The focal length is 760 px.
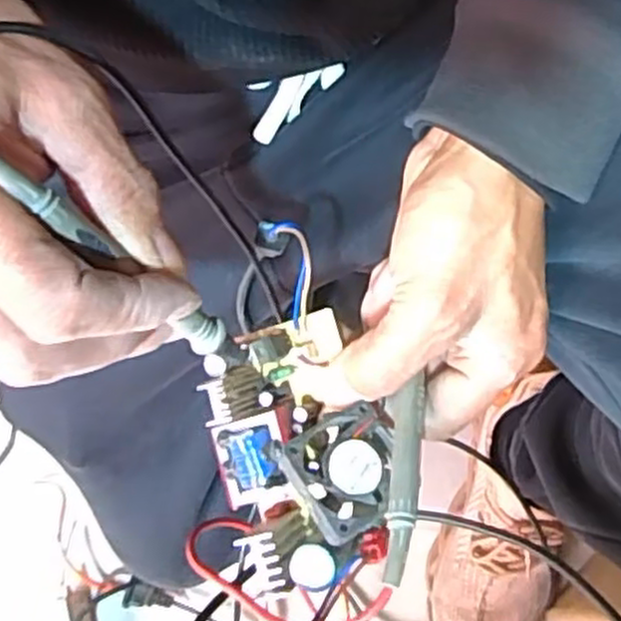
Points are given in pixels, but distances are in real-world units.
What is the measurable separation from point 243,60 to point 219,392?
14.2 cm

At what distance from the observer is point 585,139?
0.885 feet

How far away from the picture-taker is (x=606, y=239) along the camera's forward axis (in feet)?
0.942

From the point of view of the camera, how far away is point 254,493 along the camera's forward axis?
31.1 centimetres

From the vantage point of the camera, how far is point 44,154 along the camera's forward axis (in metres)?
0.238

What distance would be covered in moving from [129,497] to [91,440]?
0.061m

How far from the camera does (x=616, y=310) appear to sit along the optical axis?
0.921 ft

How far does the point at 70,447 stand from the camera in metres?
0.498

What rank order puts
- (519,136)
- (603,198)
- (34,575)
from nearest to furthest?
1. (519,136)
2. (603,198)
3. (34,575)

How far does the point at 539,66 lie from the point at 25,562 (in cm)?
66.3

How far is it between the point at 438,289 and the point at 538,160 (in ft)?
0.198

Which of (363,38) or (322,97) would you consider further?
(322,97)

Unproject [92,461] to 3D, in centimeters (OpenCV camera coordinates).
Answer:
(-13.3, 9.2, 50.5)

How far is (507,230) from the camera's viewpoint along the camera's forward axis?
0.270m

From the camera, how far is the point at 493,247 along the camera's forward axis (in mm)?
269

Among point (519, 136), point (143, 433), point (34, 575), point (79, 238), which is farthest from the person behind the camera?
point (34, 575)

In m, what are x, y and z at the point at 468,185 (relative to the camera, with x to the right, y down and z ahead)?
(0.057, -0.045, 0.267)

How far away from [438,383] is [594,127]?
117mm

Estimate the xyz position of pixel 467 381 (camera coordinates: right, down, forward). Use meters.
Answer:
(0.062, 0.028, 0.297)

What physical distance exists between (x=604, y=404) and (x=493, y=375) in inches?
2.24

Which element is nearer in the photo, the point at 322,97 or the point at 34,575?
the point at 322,97

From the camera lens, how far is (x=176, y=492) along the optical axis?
1.758 ft

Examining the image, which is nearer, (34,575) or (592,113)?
(592,113)
